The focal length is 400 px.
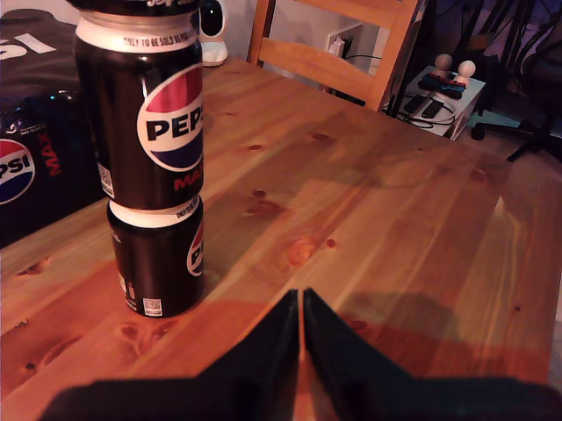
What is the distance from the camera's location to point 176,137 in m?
0.224

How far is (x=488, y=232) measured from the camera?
18.64 inches

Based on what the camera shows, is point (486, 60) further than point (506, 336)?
Yes

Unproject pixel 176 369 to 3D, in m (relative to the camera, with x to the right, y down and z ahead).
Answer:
(-0.082, 0.115, 0.296)

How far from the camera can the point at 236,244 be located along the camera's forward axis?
404 millimetres

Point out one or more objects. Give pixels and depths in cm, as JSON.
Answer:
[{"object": "bottom can", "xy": [157, 258], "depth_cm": 27.5}, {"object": "wooden chair", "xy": [327, 66], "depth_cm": 81.3}]

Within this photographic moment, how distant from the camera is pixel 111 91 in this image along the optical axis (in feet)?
0.649

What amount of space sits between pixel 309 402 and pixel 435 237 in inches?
9.85

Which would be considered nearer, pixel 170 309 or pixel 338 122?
pixel 170 309

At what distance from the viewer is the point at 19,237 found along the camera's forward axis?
368mm

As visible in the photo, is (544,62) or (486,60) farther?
(486,60)

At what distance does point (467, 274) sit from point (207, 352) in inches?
10.82

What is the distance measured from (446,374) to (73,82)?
0.417m

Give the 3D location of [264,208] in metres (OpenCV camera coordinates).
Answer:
(-0.026, -0.008, 0.454)

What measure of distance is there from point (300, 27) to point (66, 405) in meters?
1.267

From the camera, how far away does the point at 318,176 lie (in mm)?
519

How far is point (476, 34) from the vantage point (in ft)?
8.594

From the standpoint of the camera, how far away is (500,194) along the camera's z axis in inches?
21.38
